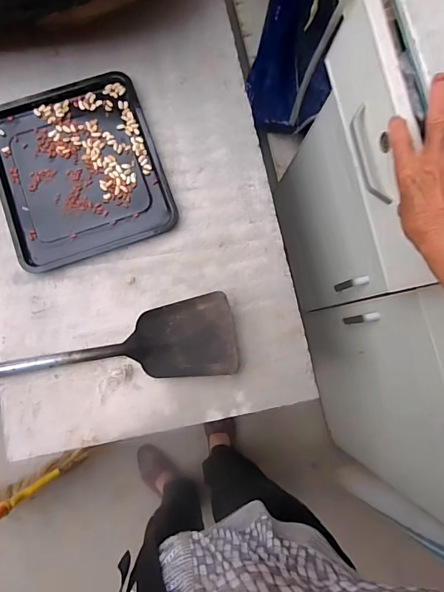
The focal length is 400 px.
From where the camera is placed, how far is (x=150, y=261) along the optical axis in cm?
64.7

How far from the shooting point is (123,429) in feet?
2.004

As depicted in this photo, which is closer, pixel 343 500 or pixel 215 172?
pixel 215 172

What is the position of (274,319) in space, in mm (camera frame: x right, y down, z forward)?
(81, 36, 658)

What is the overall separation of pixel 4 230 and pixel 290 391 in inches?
20.52

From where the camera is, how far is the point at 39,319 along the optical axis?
0.618m

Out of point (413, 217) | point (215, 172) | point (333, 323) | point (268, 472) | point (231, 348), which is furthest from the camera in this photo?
point (268, 472)

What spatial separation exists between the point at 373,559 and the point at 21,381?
87.5 cm

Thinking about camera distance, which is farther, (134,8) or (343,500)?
(343,500)

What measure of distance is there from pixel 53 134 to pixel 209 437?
34.60 inches

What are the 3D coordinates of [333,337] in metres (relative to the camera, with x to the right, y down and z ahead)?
(0.258, 0.096, 0.986)

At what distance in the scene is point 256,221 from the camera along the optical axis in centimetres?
67.2

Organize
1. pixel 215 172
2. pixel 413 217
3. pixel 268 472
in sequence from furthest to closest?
pixel 268 472
pixel 215 172
pixel 413 217

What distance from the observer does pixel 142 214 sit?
65.0 centimetres

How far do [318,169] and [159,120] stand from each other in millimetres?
340

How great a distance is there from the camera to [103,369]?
2.024ft

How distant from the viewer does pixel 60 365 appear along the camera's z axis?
60.1 cm

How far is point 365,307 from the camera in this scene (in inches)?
30.59

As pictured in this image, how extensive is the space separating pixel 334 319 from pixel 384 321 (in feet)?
0.809

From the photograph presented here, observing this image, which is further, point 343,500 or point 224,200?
point 343,500

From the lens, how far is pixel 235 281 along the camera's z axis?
0.654 metres

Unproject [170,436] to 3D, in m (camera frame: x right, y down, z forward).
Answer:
(-0.155, 0.404, 1.178)

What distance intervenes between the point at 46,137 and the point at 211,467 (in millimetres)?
845
